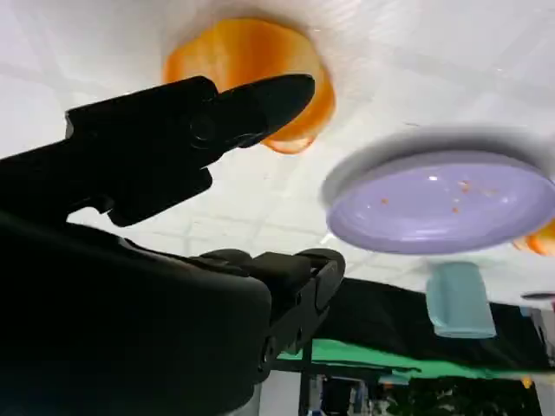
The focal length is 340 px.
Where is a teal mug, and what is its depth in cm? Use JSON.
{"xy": [459, 299], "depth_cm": 47.2}
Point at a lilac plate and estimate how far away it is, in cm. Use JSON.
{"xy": [433, 204], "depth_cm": 33.1}
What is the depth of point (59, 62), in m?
0.202
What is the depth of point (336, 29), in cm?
17.4
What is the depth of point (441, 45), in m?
0.178
